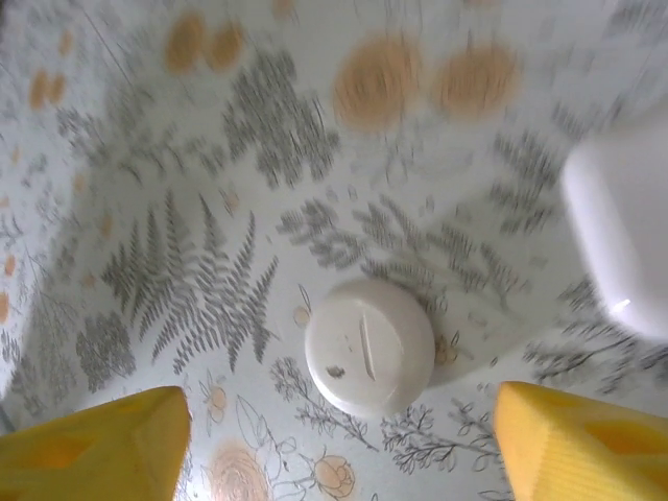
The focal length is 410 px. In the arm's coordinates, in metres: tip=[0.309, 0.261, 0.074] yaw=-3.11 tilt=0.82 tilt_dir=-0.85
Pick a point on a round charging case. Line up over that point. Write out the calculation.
Round charging case: pixel (370, 347)
Where the gripper would land: (429, 375)
Offset right in the picture ≈ -0.017 m
Offset up in the picture ≈ 0.010 m
Picture right, in the arm's axes = (cos(yaw), sin(yaw)) = (cos(-3.11), sin(-3.11)) = (-1.000, -0.032)
Picture up, in the arm's axes = (-sin(yaw), cos(yaw)) = (0.032, -1.000)
Move = offset right × picture right + offset up × picture up = -0.017 × (-1.000, -0.032) + 0.010 × (0.032, -1.000) = (0.017, -0.009) m
Target = tip + move = (0.309, 0.261) + (0.017, -0.009) = (0.326, 0.252) m
Distance to move = √(0.017² + (-0.009)²) = 0.019 m
Lined up to begin with (within 0.02 m)? 0.019 < 0.02, so yes
